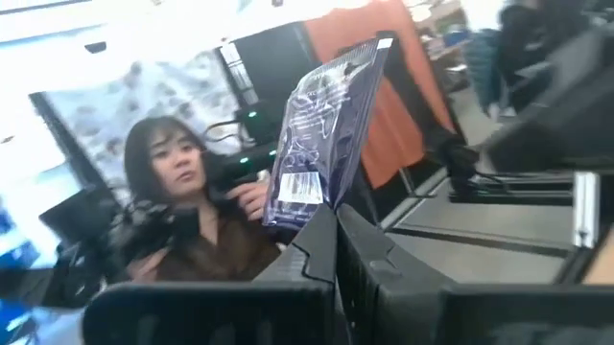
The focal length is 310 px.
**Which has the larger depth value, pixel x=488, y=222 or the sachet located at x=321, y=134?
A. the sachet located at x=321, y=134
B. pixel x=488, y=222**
B

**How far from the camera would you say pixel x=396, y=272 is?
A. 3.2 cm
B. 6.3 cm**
B

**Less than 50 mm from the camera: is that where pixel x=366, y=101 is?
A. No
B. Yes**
A

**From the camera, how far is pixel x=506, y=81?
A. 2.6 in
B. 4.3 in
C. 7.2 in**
C

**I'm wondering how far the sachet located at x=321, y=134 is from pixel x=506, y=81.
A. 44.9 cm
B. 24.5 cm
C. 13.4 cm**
C

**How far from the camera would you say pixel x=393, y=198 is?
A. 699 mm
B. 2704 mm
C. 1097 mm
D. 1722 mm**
B

